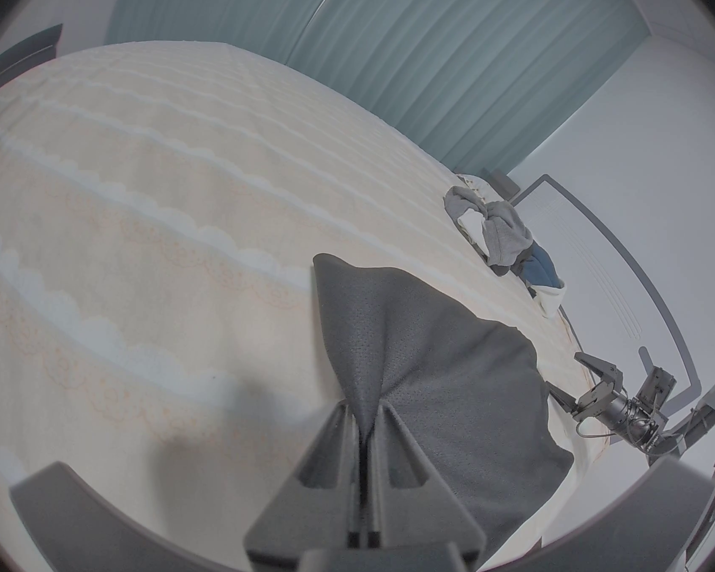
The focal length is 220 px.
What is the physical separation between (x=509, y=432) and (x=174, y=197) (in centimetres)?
32.6

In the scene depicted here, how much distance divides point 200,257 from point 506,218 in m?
0.52

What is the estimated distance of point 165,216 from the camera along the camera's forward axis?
4.00 inches

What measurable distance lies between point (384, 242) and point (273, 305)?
0.14 metres

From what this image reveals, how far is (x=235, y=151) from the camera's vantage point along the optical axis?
0.17 m

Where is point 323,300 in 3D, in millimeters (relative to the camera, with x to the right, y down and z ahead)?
(-19, 8, 120)

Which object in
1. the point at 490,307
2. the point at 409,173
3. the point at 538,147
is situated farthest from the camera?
the point at 538,147

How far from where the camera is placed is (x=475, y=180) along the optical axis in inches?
43.81

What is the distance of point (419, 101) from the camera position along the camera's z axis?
1082mm

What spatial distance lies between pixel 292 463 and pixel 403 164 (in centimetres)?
57.7

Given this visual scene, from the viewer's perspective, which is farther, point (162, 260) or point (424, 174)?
point (424, 174)

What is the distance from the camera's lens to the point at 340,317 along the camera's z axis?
114 mm

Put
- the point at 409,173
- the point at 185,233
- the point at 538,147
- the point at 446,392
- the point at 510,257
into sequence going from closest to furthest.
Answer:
the point at 185,233
the point at 446,392
the point at 510,257
the point at 409,173
the point at 538,147

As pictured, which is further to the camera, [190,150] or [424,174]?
[424,174]

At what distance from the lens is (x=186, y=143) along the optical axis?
141 millimetres

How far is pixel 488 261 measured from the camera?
39.2 centimetres

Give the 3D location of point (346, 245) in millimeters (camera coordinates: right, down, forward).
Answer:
(-9, -33, 179)

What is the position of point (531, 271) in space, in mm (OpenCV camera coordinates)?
(509, -46, 536)

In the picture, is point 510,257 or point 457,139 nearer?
point 510,257

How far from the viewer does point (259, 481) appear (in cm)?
6.3

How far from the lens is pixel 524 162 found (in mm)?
1285

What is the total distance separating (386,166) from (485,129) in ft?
4.67

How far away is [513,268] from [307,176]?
60.8cm
